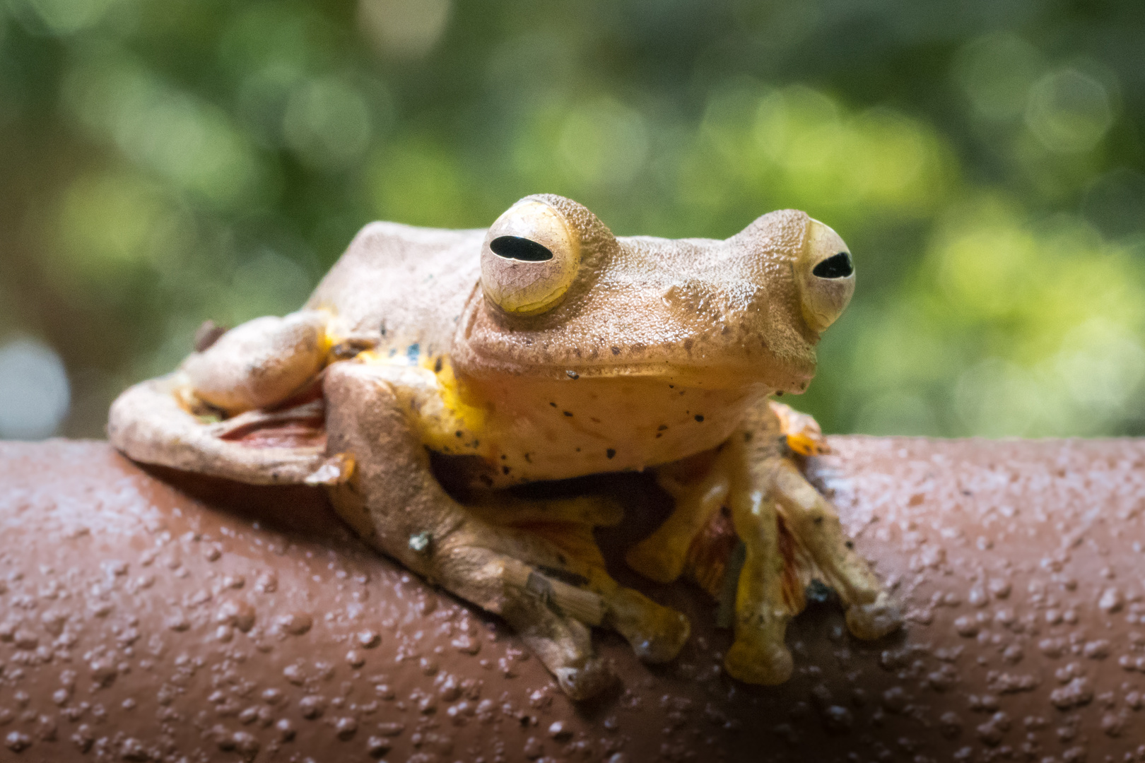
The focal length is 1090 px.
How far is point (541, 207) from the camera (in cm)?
6.0
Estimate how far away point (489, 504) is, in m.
0.072
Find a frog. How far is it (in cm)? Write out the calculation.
Pixel: (543, 412)
Edges: (131, 389), (818, 452)
Size in pixels = √((818 − 131)² + (452 − 389)²) = 690 px
Physical size ≈ 4.3 cm
Distance from the camera = focal length × physical size / size in pixels = 1090 × 4.3 / 690 = 6.8 cm
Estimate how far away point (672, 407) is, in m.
0.062
